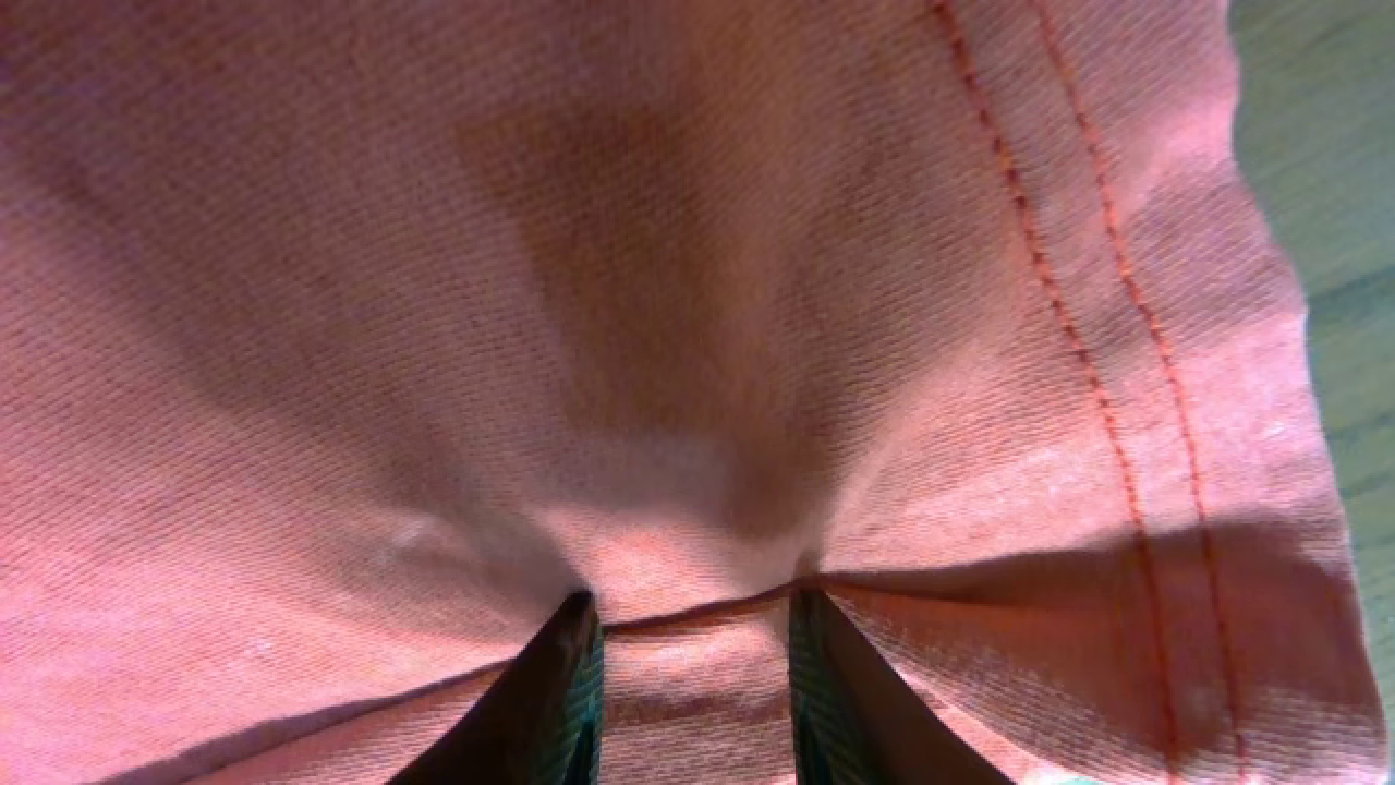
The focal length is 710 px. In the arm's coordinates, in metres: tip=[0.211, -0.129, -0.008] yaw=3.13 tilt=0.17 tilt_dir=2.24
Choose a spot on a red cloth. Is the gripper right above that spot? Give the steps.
Red cloth: pixel (652, 260)
Spot straight below the gripper: (687, 630)
Offset right in the picture ≈ -0.003 m
Offset up in the picture ≈ 0.054 m
Picture right, in the arm's axes = (cos(yaw), sin(yaw)) = (cos(3.13), sin(3.13)) = (-1.000, 0.012)
Picture up, in the arm's axes = (-sin(yaw), cos(yaw)) = (-0.012, -1.000)
Move = offset right × picture right + offset up × picture up = -0.003 × (-1.000, 0.012) + 0.054 × (-0.012, -1.000) = (0.002, -0.054) m
Target = tip + move = (0.211, -0.129) + (0.002, -0.054) = (0.213, -0.183) m
Length of the move = √(0.002² + (-0.054)²) = 0.054 m
Lined up (within 0.02 m)? 0.054 ≥ 0.02, so no
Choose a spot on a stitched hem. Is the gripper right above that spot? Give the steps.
Stitched hem: pixel (1090, 260)
Spot straight below the gripper: (687, 630)
Offset right in the picture ≈ 0.041 m
Offset up in the picture ≈ 0.053 m
Picture right, in the arm's axes = (cos(yaw), sin(yaw)) = (cos(3.13), sin(3.13)) = (-1.000, 0.012)
Picture up, in the arm's axes = (-sin(yaw), cos(yaw)) = (-0.012, -1.000)
Move = offset right × picture right + offset up × picture up = 0.041 × (-1.000, 0.012) + 0.053 × (-0.012, -1.000) = (-0.042, -0.053) m
Target = tip + move = (0.211, -0.129) + (-0.042, -0.053) = (0.169, -0.182) m
Length of the move = √((-0.042)² + (-0.053)²) = 0.068 m
Lined up (within 0.02 m)? 0.068 ≥ 0.02, so no
